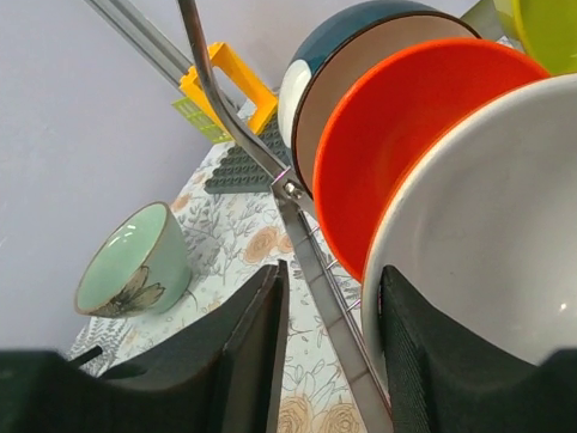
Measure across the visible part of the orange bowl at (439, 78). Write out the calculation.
Real size ≈ 9.4 cm
Edges: (320, 221), (487, 40)
Apparent size = √((487 − 320)² + (221 − 40)²) = 246 px
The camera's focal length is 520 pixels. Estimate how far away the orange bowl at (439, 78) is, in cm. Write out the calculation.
Distance from the camera = focal length × real size / apparent size = 520 × 9.4 / 246 = 19.9 cm
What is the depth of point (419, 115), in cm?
21.5
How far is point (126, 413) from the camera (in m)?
0.041
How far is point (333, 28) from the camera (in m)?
0.237
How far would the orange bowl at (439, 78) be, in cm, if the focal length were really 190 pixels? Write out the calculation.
Distance from the camera = focal length × real size / apparent size = 190 × 9.4 / 246 = 7.3 cm
